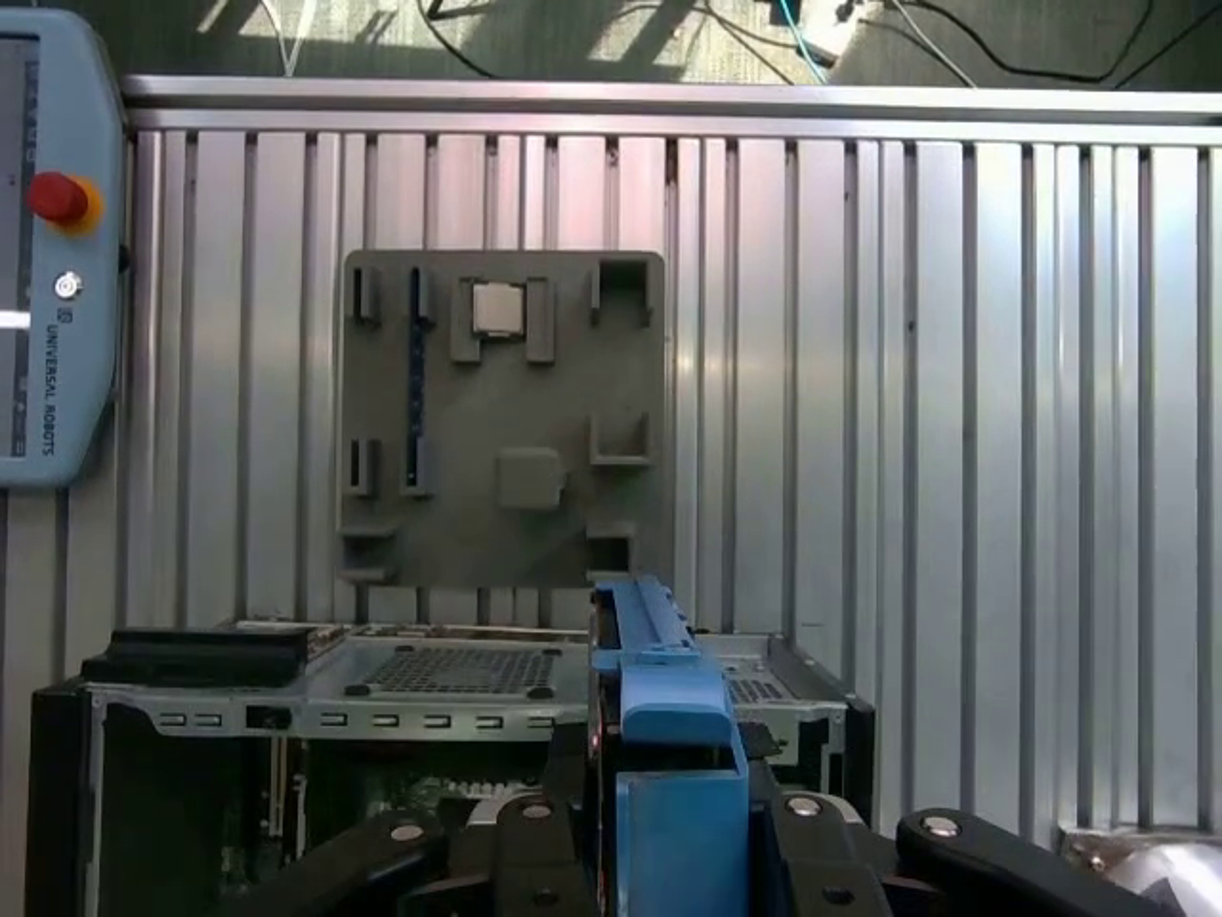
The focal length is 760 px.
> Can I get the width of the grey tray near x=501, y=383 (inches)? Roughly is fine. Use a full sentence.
The width across the grey tray near x=501, y=383 works out to 8 inches.
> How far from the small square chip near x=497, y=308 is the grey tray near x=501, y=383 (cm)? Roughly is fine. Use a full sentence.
As the crow flies, the grey tray near x=501, y=383 to the small square chip near x=497, y=308 is 5 centimeters.
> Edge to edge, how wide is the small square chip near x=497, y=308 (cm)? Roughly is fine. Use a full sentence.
A gripper closing on the small square chip near x=497, y=308 needs an opening of about 3 centimeters.
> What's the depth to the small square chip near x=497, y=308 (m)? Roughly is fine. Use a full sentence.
The range from the camera to the small square chip near x=497, y=308 is 0.48 meters.
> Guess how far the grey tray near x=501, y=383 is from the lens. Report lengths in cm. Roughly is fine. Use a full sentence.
Seen from the camera, the grey tray near x=501, y=383 lies at a depth of 49 centimeters.
